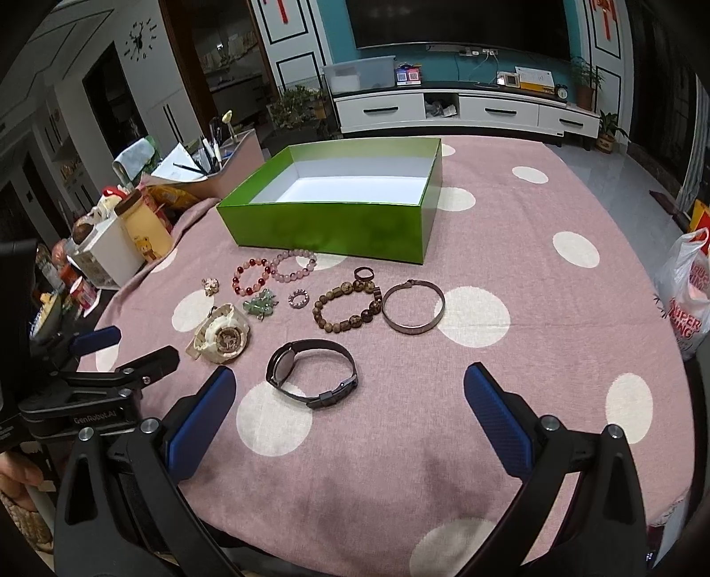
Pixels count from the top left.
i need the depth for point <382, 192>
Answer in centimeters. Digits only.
40.5
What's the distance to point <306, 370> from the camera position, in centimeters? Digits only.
23.3
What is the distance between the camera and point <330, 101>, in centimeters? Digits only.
167.8
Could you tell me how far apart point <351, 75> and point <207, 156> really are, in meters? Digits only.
1.484
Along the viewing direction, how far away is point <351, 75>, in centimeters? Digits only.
142.1
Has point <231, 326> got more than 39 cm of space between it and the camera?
no
